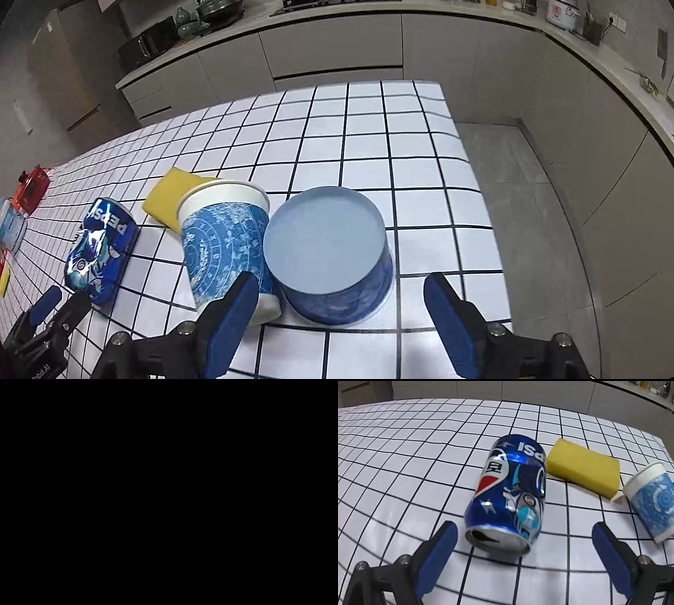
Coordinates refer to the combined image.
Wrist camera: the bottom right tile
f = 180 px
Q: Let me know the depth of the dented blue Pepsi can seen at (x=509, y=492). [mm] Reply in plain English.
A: Seen from the camera, the dented blue Pepsi can seen at (x=509, y=492) lies at a depth of 130mm.
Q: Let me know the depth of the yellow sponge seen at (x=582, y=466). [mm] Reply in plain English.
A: Seen from the camera, the yellow sponge seen at (x=582, y=466) lies at a depth of 216mm.
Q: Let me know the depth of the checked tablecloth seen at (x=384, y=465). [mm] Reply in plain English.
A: Seen from the camera, the checked tablecloth seen at (x=384, y=465) lies at a depth of 214mm.
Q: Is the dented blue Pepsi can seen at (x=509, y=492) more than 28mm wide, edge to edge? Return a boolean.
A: true
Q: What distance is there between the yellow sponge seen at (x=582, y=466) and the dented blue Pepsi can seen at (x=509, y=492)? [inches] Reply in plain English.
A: The distance from the yellow sponge seen at (x=582, y=466) to the dented blue Pepsi can seen at (x=509, y=492) is 4.9in.
